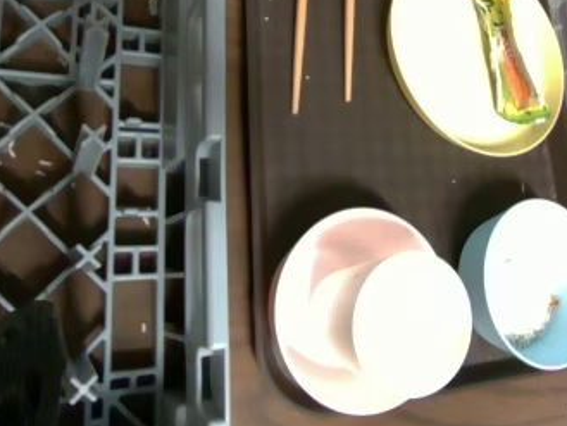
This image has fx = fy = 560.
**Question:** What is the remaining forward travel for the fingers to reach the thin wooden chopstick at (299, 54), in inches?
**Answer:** That'd be 12.6 inches.

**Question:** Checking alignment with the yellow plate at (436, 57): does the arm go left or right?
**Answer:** Looks like right.

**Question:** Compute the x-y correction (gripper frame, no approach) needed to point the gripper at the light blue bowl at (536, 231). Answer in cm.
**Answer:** Shift 16.4 centimeters right and 19.0 centimeters down.

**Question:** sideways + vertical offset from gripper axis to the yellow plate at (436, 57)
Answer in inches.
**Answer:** It's 3.5 inches right and 3.0 inches down in the gripper's frame.

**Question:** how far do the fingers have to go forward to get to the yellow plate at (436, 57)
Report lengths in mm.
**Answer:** 377 millimeters or so.

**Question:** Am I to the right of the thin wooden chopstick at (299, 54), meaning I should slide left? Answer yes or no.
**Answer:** Yes.

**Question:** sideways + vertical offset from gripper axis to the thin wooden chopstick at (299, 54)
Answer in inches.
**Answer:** Move 0.8 inches left and 2.1 inches down.

